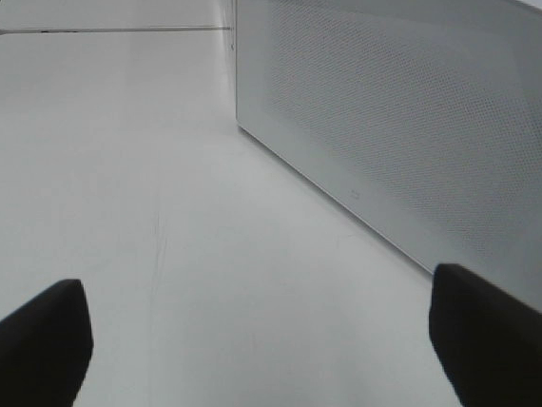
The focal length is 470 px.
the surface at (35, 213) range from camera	0.467 meters
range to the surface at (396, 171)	0.387 meters
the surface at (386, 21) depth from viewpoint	0.320 meters
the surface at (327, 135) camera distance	0.431 meters
